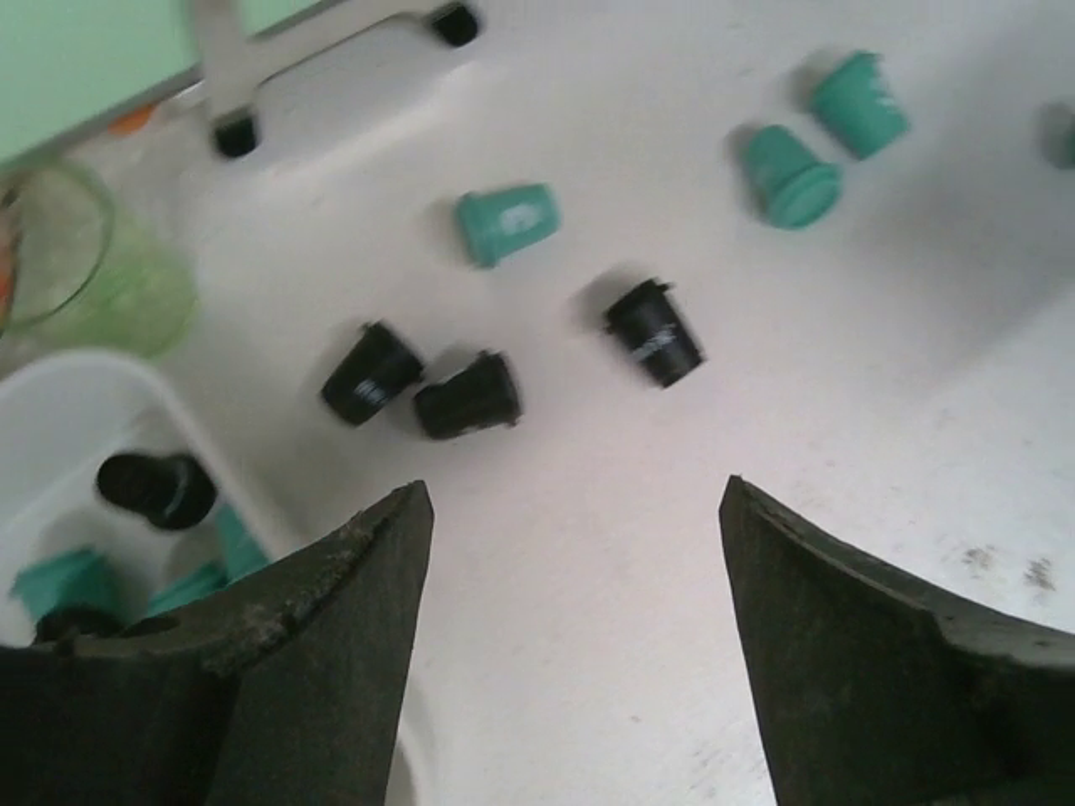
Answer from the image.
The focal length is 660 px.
[request] In this picture, how far from the camera is the green cup at pixel (857, 104)? Tell me briefly.
[reply] It's 30.3 centimetres away.
[request] In this picture, how far from the camera is the black coffee capsule at pixel (644, 319)? Tell me briefly.
[reply] It's 28.3 centimetres away.
[request] I need the actual distance from the green cup at pixel (857, 104) to the black coffee capsule at pixel (644, 319), not the on-screen one. Tell me briefly.
[reply] ~14.7 centimetres
[request] Let's figure out how wide the black coffee capsule at pixel (644, 319) is. Tell me briefly.
[reply] Approximately 2.7 centimetres.
[request] The length of the green cup at pixel (857, 104) is what? Tell me briefly.
[reply] close to 4.2 centimetres
[request] Longest visible extent of the black coffee capsule at pixel (644, 319)? Tell me briefly.
[reply] Roughly 4.3 centimetres.
